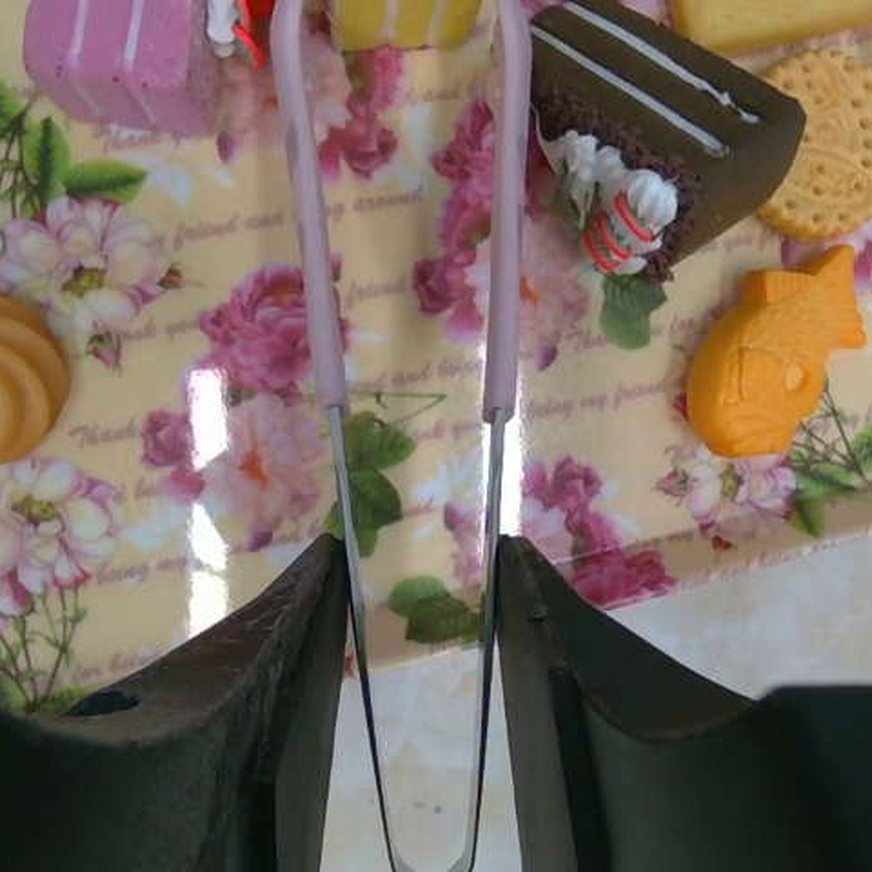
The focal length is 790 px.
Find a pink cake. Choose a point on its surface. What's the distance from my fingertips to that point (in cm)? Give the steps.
Where the fingertips would meet: pixel (426, 550), depth ≈ 14.9 cm
Pink cake: pixel (117, 53), depth ≈ 15.3 cm
Forward = object depth - fingertip depth = 15.3 - 14.9 = 0.4 cm
Right of the fingertips ≈ -6.1 cm
Down from the fingertips ≈ -9.6 cm
Distance = √(forward² + right² + down²) = √(0.4² + (-6.1)² + (-9.6)²) = 11.4 cm
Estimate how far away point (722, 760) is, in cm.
4.2
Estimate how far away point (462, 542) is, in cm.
20.6
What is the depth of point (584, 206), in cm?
18.7
